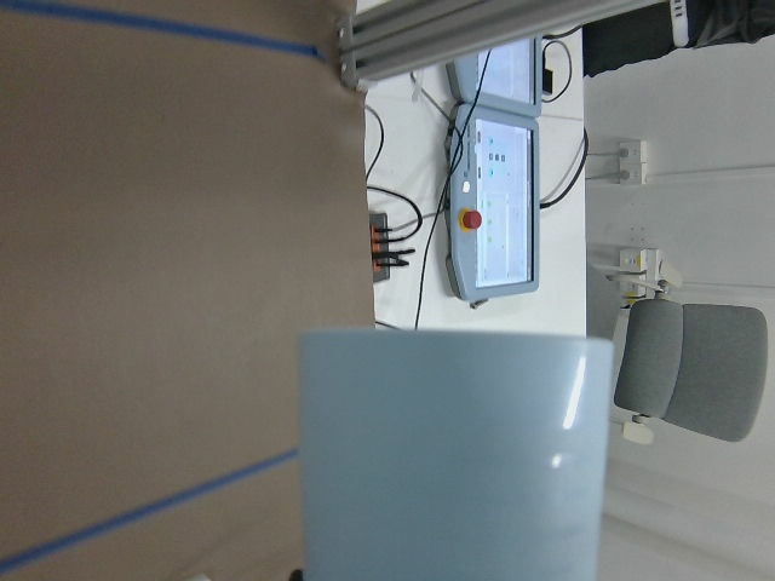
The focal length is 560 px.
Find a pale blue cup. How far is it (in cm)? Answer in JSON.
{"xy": [453, 447], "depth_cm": 11.4}
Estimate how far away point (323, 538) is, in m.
0.130
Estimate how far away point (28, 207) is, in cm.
38.8
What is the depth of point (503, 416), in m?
0.113
